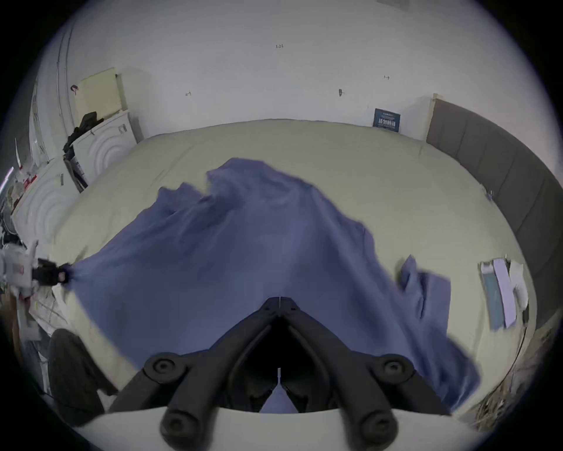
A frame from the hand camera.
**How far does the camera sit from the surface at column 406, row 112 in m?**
0.658 metres

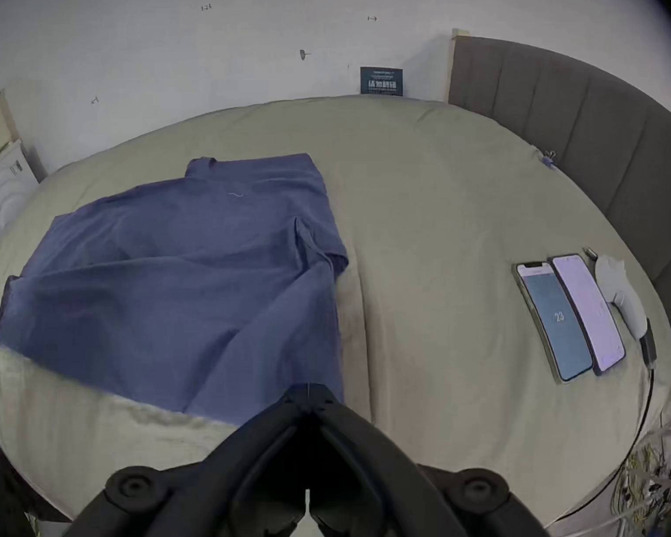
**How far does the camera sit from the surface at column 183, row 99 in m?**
0.742 metres

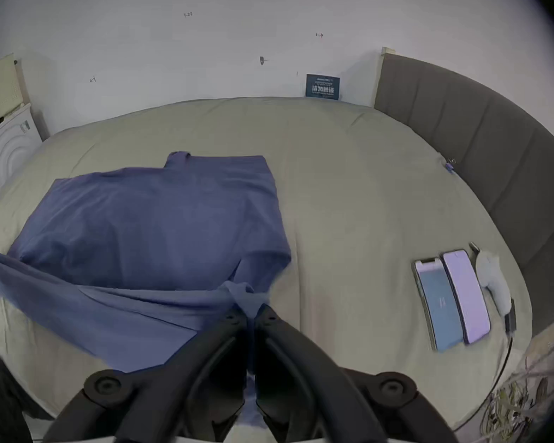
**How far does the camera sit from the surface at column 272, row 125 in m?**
0.562 metres

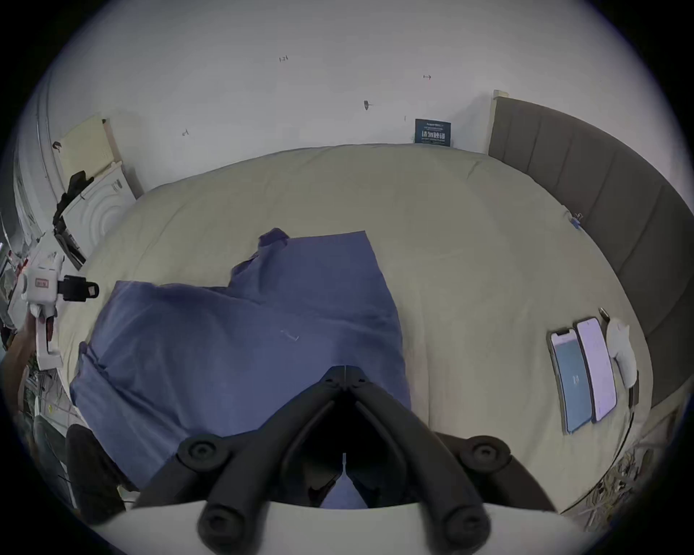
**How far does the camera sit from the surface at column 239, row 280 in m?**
0.231 metres

